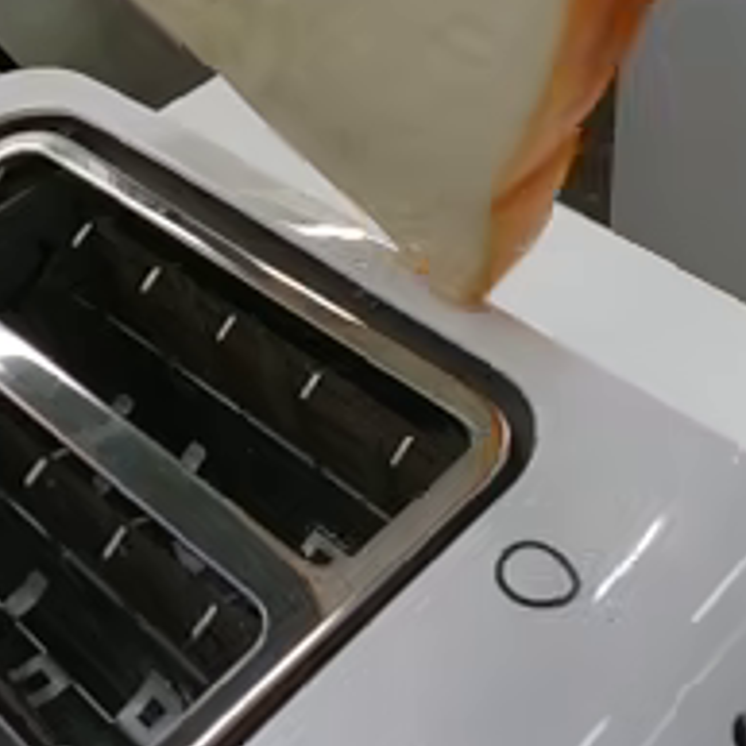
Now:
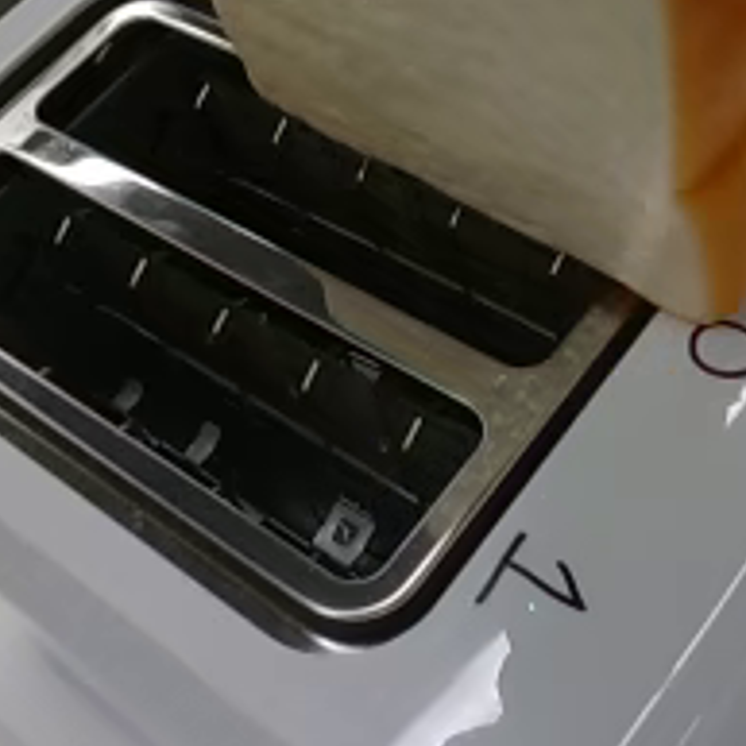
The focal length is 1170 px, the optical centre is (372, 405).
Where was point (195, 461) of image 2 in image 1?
[12, 614]
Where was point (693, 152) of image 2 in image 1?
moved
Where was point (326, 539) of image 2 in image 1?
[131, 716]
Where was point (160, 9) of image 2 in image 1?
[52, 145]
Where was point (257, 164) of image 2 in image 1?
[130, 309]
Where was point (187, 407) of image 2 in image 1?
[18, 554]
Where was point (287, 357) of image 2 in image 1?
[97, 519]
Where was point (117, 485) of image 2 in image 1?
out of view
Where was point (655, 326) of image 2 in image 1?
[465, 538]
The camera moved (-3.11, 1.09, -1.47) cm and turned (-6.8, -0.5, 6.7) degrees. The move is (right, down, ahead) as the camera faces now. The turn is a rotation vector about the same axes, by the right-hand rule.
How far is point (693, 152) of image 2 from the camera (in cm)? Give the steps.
Match in image 1: it moved, so can't triangulate
Depth by eye ≈ 16.8 cm
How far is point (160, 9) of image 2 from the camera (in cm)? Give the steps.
Match in image 1: (52, 145)
Lens distortion: small
With the camera's turn undone = (52, 145) rotated by (6.8, 0.5, -6.7) degrees = (16, 36)
Shift in x = 16 - 160 = -144 px
Pixels from centre = 16 - 372 = -356 px
Depth = (focal length · move right - pixels from centre · move ahead) / shift = (1170 · (-3.11) - (-356) · (-1.47)) / (-144) = (-3638.7 - 523.32) / (-144) = -4162.02 / (-144) = 28.9 cm
